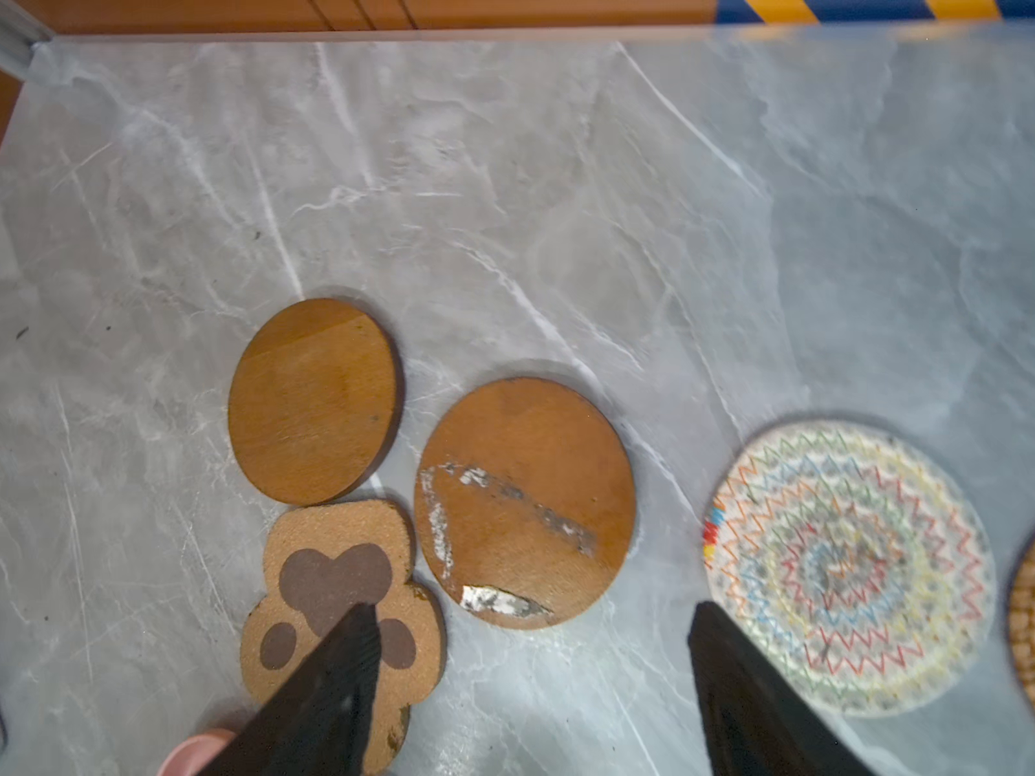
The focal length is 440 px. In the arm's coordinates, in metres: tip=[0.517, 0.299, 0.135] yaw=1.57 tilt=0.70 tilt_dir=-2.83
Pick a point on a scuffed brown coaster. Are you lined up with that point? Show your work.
Scuffed brown coaster: at (526, 471)
Where the gripper would land, going straight down: (597, 542)
Error right in the picture ≈ -0.033 m
Error up in the picture ≈ 0.030 m
Picture right, in the arm's axes = (cos(yaw), sin(yaw)) = (cos(1.57), sin(1.57)) = (0.001, 1.000)
Picture up, in the arm's axes = (-sin(yaw), cos(yaw)) = (-1.000, 0.001)
Move = error right * picture right + error up * picture up = -0.033 * (0.001, 1.000) + 0.030 * (-1.000, 0.001) = (-0.030, -0.033) m
Target = tip + move = (0.517, 0.299) + (-0.030, -0.033) = (0.487, 0.266) m
Distance to move = sqrt((-0.030)^2 + (-0.033)^2) = 0.045 m
Lined up (within 0.02 m)? 0.045 >= 0.02, so no
